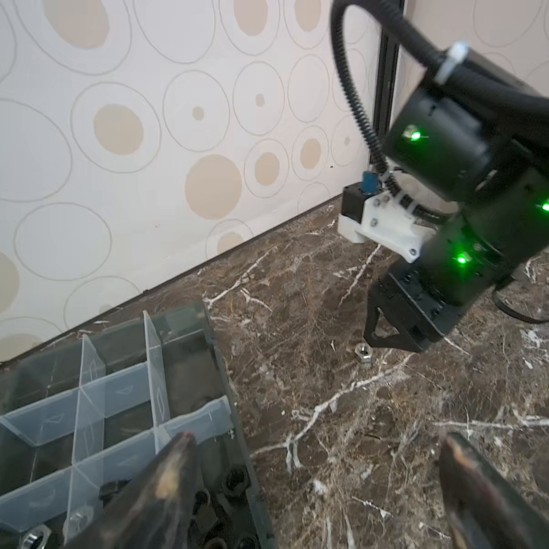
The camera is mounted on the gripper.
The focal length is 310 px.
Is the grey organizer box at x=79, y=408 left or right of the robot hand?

Left

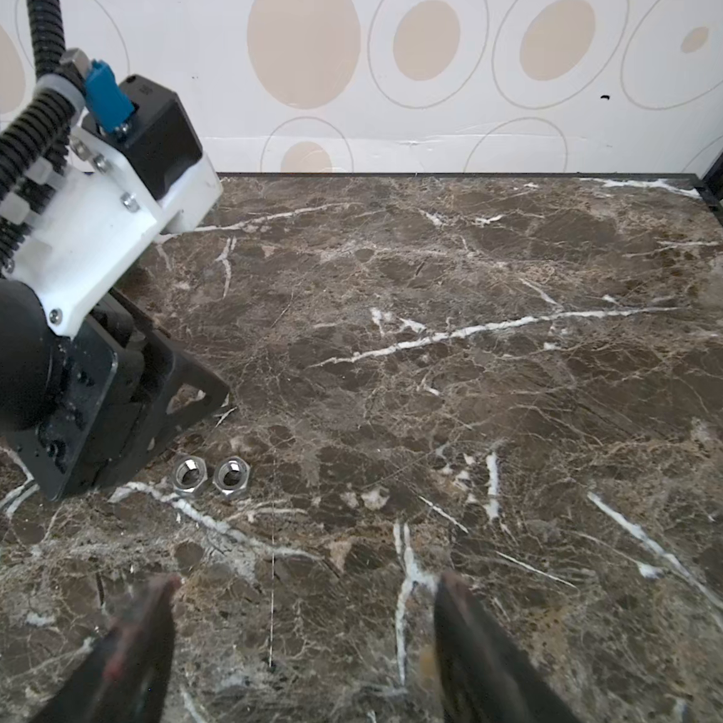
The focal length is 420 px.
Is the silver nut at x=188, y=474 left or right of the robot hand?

Left

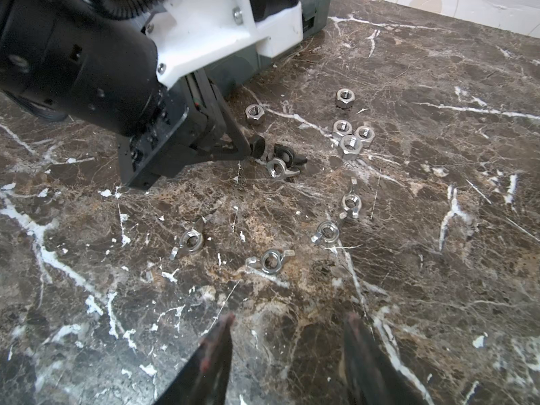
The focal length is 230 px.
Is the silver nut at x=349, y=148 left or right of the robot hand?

Right

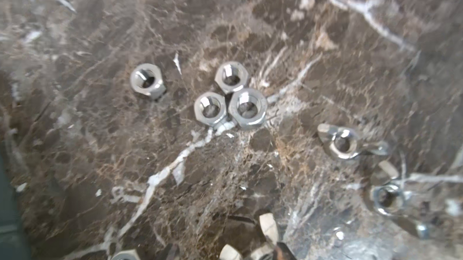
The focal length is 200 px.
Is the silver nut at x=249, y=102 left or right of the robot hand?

Right

